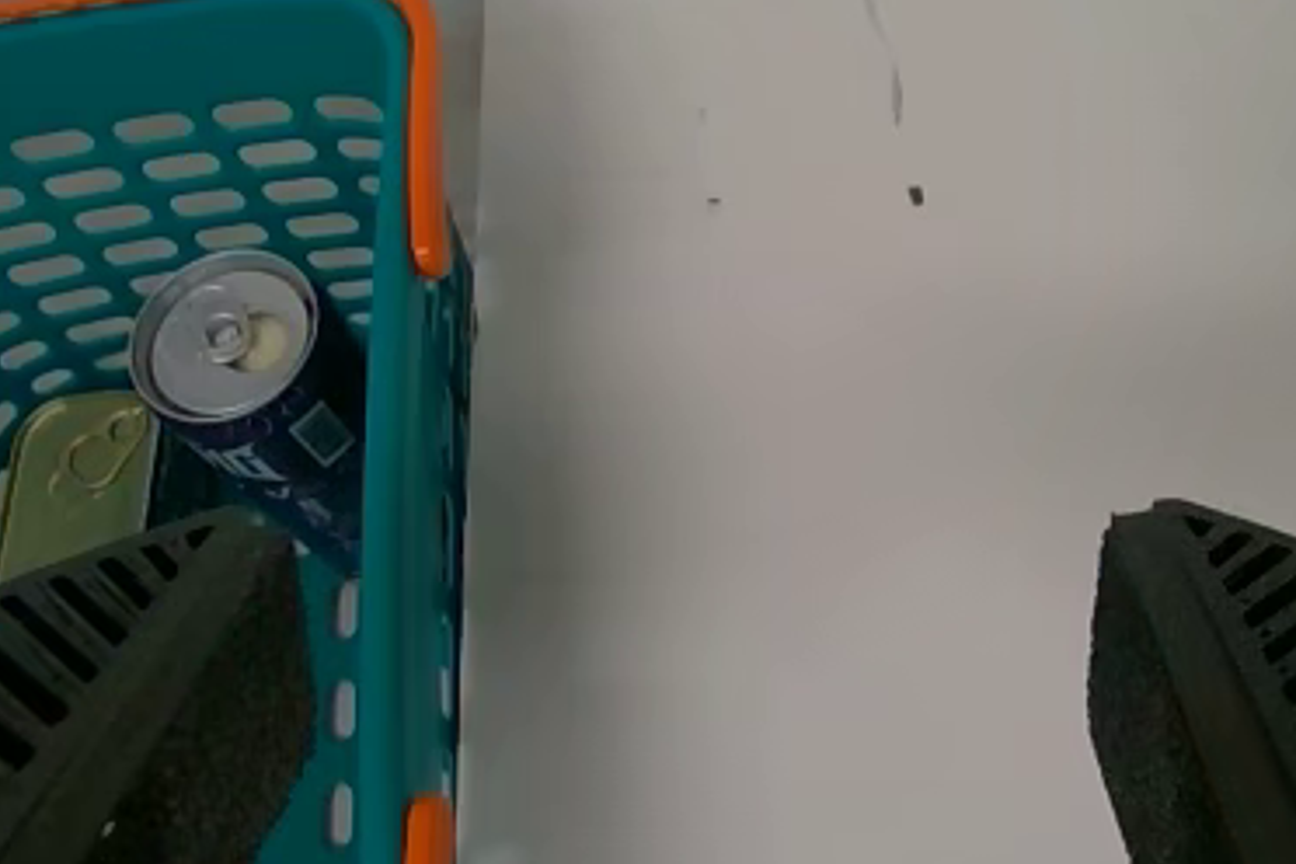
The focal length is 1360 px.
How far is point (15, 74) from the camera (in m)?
0.412
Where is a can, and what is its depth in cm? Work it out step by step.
Location: (245, 364)
Opposite edges: (220, 468), (350, 337)
Span in pixels = √((350 − 220)² + (468 − 337)²) = 185 px
Physical span ≈ 5.1 cm
Distance = focal length × physical span / span in pixels = 1360 × 5.1 / 185 = 37.5 cm
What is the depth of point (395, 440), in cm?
29.8
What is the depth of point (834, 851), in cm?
31.5
